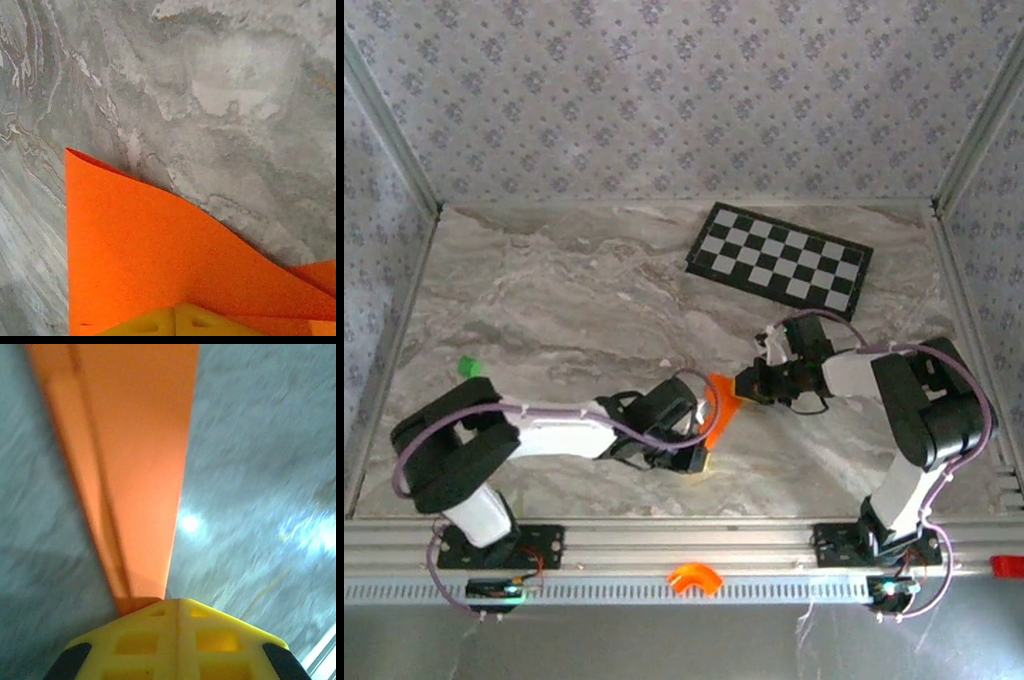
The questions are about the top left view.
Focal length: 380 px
[INFO] depth to the paper at x=151, y=259: 0.095 m
[INFO] nearer item, pixel x=53, y=277 vs pixel x=245, y=112: Pixel x=245, y=112
[INFO] depth excess of pixel x=20, y=161 over pixel x=180, y=135: 0.077 m
